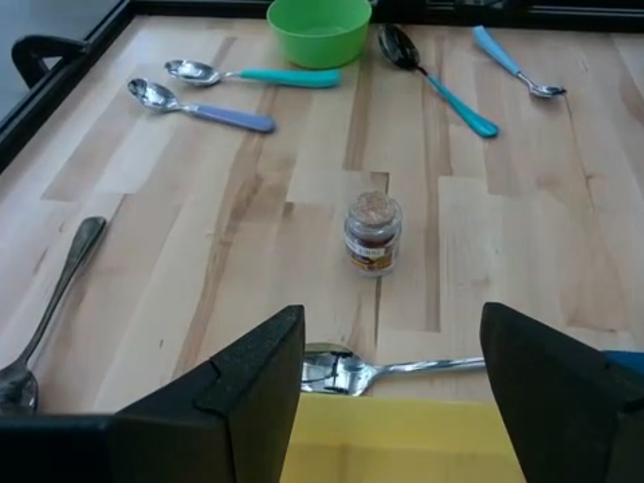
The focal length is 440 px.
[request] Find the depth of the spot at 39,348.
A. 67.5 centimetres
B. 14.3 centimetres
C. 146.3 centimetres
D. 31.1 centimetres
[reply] D
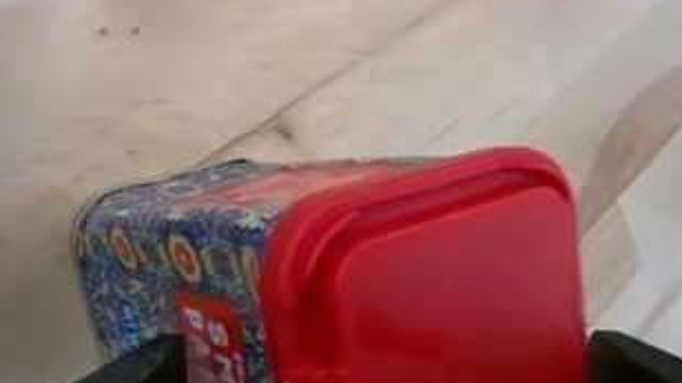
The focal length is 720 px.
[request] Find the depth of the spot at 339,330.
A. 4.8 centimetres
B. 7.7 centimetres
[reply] B
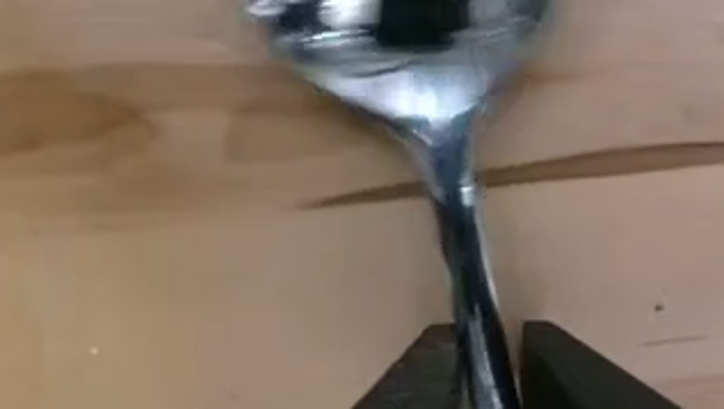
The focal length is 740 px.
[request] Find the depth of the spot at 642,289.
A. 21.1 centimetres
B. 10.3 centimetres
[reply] B
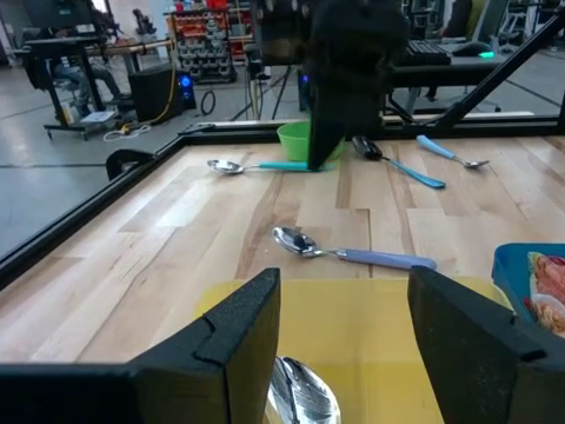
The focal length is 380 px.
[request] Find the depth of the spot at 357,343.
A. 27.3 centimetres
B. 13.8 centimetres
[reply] A
